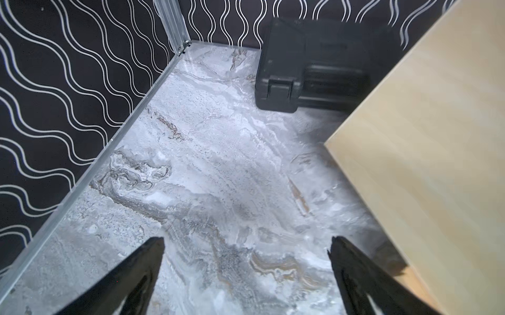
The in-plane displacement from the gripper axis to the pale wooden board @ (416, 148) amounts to 13.2 cm to the right and 2.6 cm up.
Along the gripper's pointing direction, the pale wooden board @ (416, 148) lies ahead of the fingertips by 6.2 cm.
